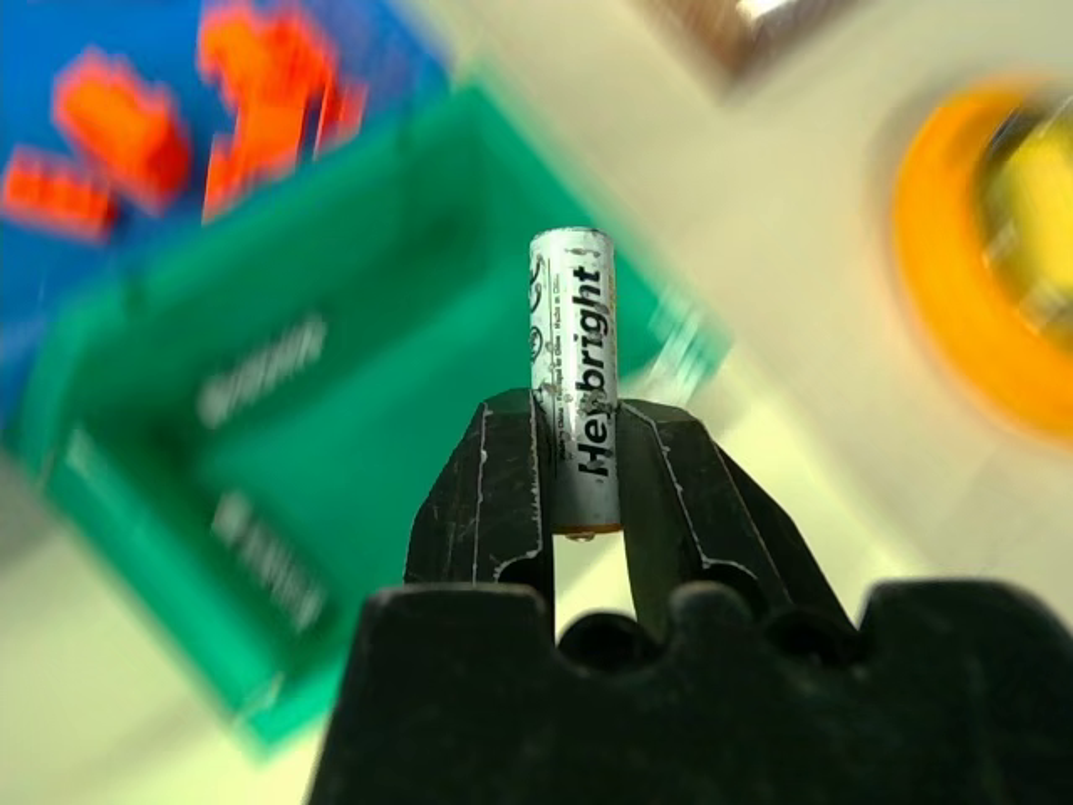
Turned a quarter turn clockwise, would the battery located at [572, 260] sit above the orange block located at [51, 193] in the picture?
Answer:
no
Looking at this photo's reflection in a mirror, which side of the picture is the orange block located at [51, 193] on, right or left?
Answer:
right
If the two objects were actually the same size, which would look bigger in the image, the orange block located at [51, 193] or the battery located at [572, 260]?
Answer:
the battery
